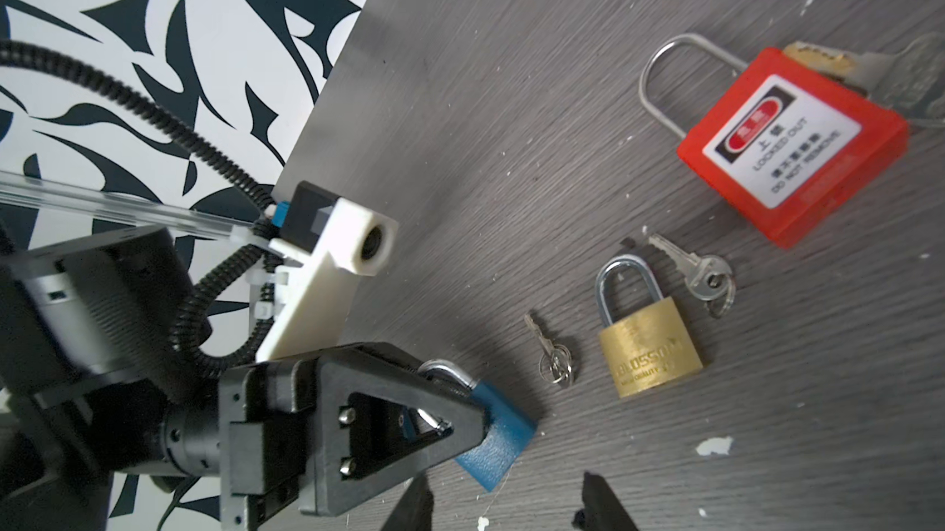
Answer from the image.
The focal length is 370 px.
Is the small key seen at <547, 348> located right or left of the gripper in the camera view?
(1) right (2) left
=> 1
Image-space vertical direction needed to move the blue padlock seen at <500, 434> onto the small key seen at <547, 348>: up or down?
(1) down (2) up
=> 2
